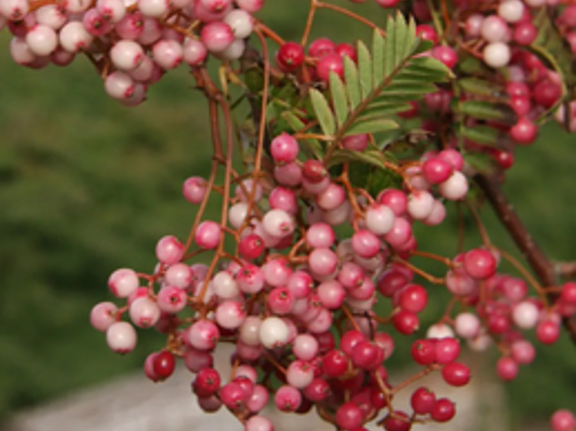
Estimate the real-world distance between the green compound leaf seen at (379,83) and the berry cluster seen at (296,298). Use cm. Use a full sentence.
The green compound leaf seen at (379,83) and the berry cluster seen at (296,298) sit about 5.7cm from each other.
